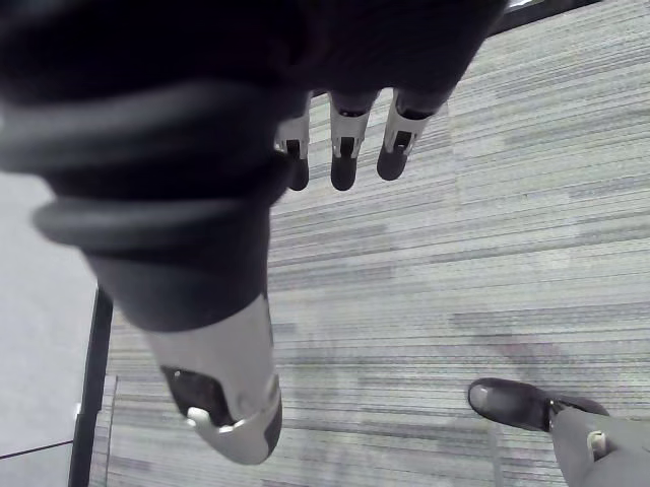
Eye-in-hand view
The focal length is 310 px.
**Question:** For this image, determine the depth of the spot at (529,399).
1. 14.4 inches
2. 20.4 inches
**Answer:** 2

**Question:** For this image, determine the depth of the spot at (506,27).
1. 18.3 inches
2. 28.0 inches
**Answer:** 2

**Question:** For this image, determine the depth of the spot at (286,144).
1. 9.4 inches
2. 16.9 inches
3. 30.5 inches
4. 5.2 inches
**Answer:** 4

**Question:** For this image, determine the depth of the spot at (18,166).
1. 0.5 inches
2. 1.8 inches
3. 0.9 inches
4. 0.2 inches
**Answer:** 2

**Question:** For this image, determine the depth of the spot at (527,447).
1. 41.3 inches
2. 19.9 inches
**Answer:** 2

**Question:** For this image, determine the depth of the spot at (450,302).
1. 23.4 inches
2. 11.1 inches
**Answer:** 1

